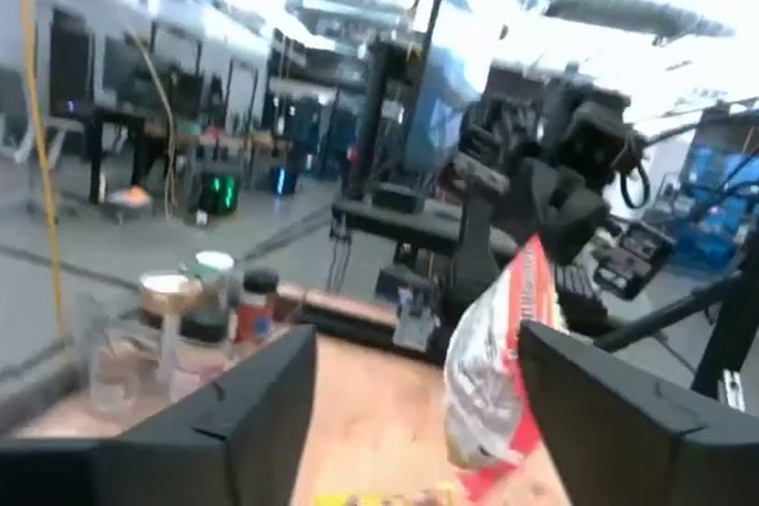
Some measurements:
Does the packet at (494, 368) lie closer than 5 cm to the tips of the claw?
Yes.

